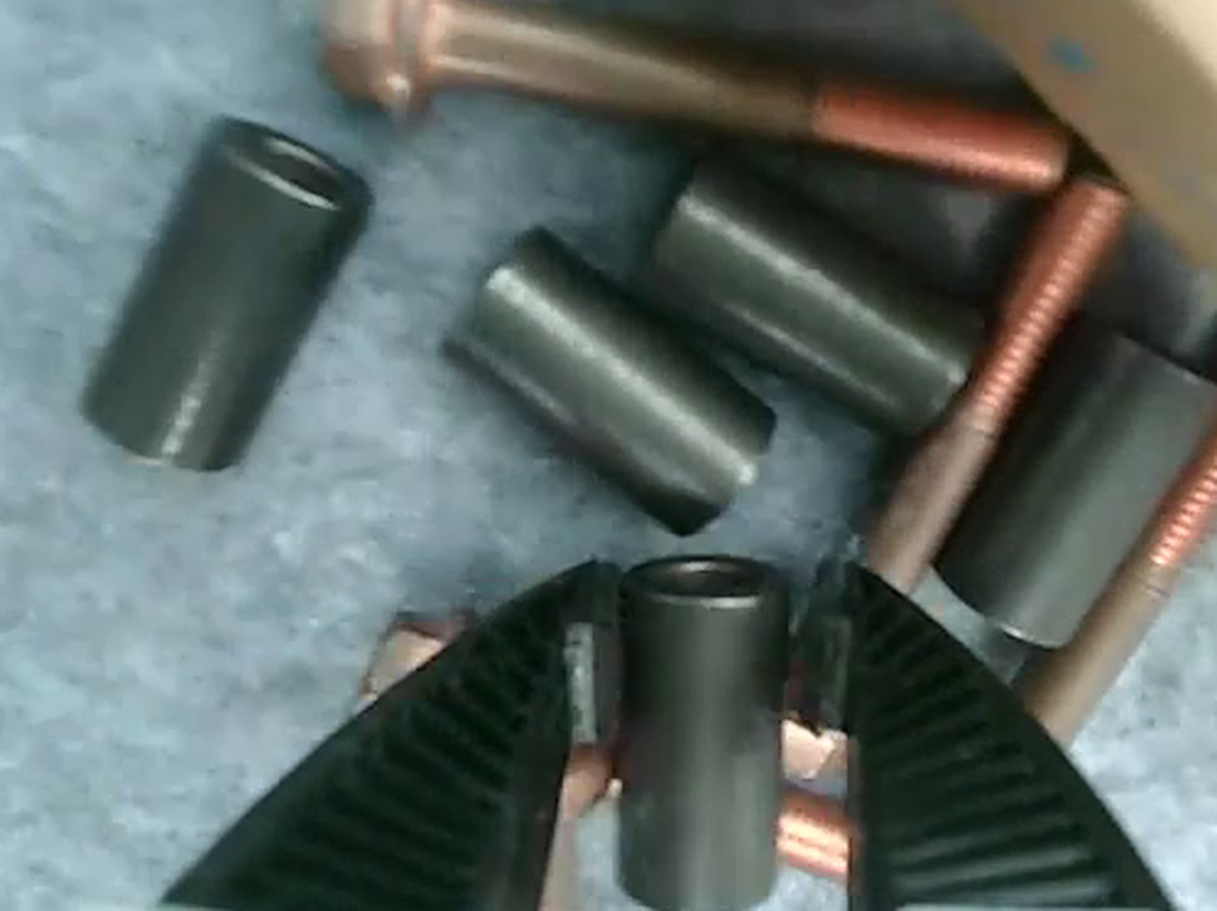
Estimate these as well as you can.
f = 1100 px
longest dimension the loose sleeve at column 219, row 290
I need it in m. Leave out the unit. 0.036
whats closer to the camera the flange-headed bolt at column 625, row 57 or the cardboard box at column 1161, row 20 cardboard box
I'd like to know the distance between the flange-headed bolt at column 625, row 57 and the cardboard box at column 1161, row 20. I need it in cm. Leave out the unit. 5.4
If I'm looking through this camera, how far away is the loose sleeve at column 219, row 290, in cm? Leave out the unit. 11.0
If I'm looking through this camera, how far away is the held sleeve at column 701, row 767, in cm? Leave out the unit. 11.2
